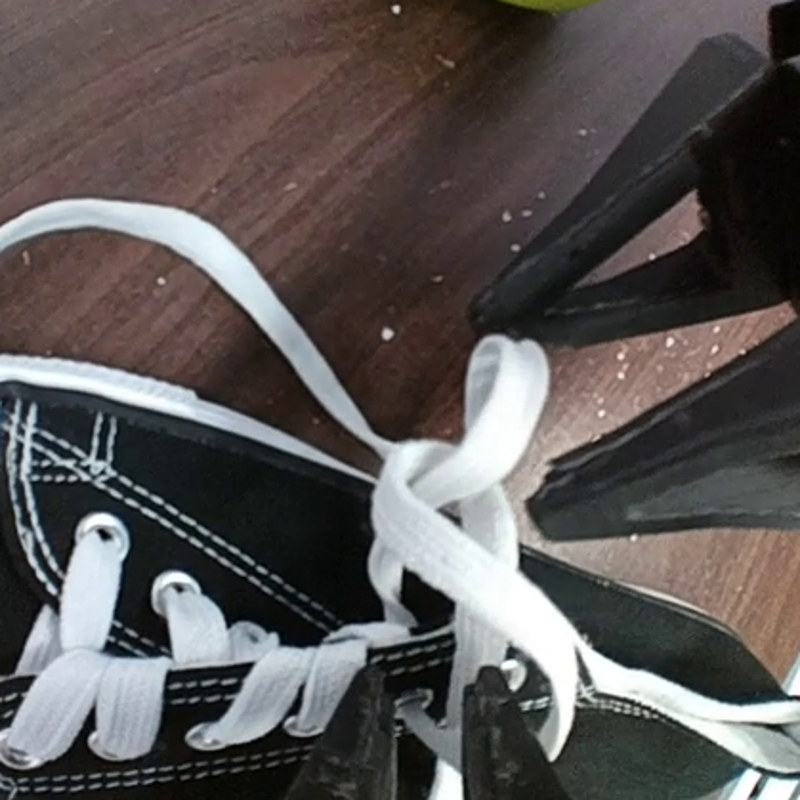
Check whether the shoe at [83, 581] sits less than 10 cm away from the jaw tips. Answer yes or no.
yes
